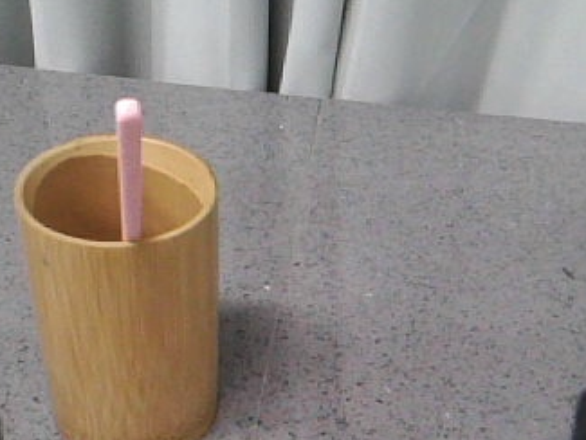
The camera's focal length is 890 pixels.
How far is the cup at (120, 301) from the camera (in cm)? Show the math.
True size ~ 7.4 cm
Endpoints: (35, 301), (217, 301)
Size in pixels = 217 - 35 = 182 px
Distance = focal length * true size / size in pixels = 890 * 7.4 / 182 = 36.2 cm
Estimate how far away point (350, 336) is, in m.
0.483
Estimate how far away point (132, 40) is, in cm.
72.4
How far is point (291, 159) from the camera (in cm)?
62.4
